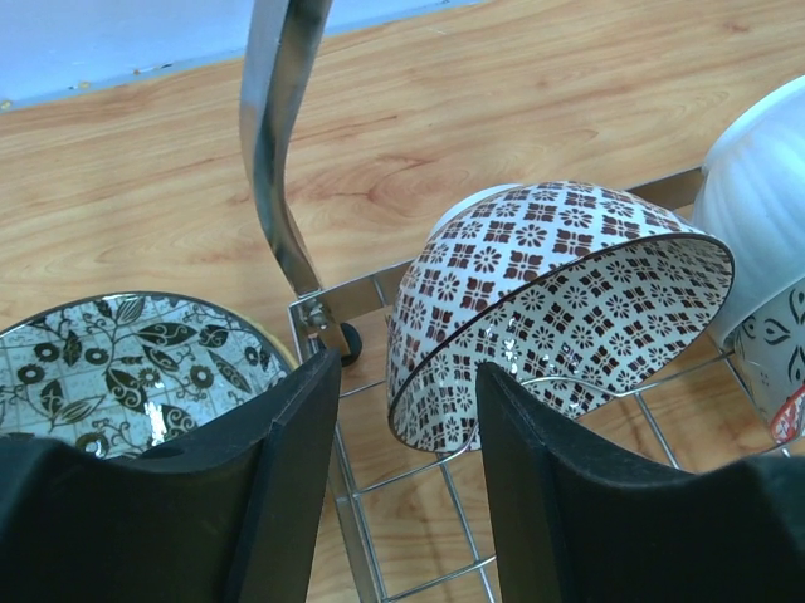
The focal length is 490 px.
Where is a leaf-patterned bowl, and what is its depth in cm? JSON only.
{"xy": [116, 373], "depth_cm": 18.2}
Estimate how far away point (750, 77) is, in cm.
32.6
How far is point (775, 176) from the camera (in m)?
0.147
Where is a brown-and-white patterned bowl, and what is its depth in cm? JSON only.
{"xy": [571, 279], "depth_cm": 19.1}
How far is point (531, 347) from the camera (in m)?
0.198
